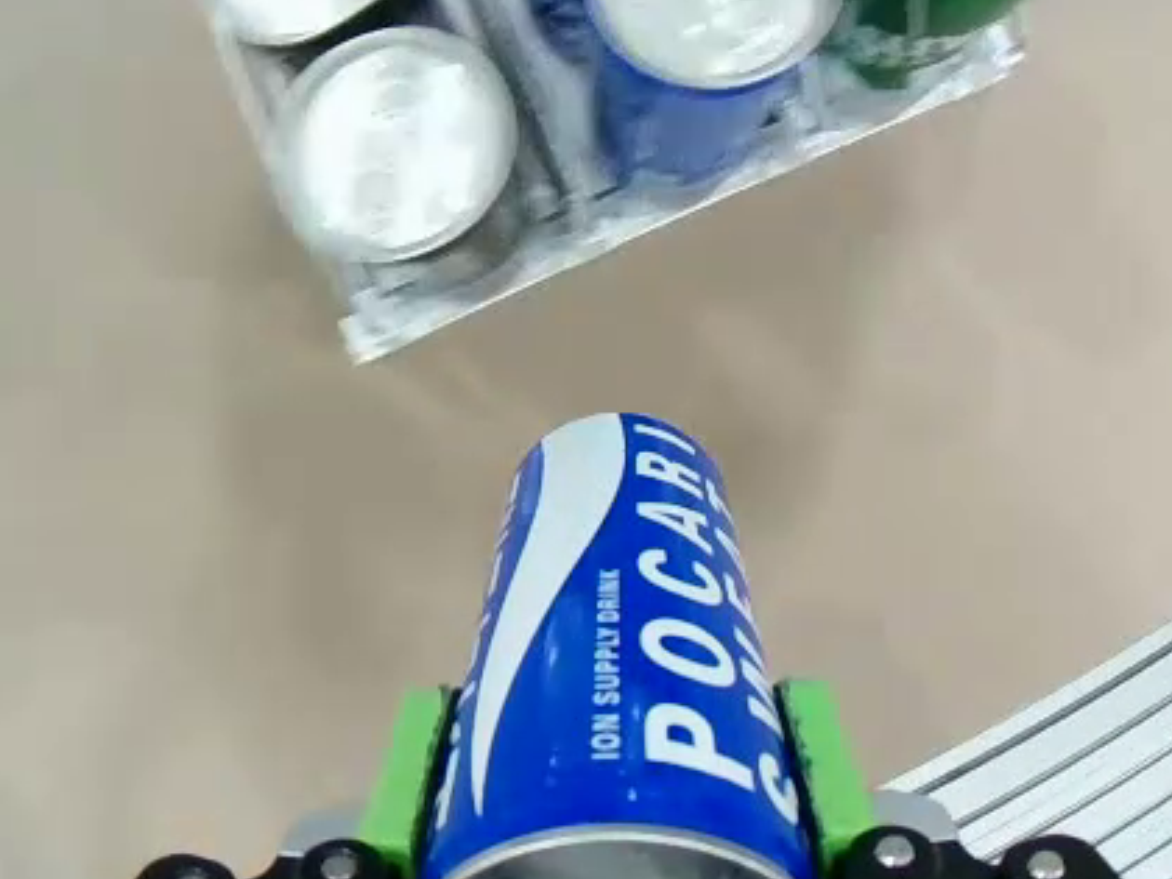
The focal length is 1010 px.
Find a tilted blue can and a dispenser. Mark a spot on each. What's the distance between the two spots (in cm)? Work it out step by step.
Tilted blue can: at (618, 665), depth ≈ 12.6 cm
Dispenser: at (394, 313), depth ≈ 32.2 cm
Gap in the image plane ≈ 9.9 cm
Depth gap = 32.2 - 12.6 = 19.6 cm
Distance = √(gap in the image plane² + depth gap²) = √(9.9² + 19.6²) = 22.0 cm
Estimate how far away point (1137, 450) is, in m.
0.350
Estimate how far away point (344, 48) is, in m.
0.209
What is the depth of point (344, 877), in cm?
9.7
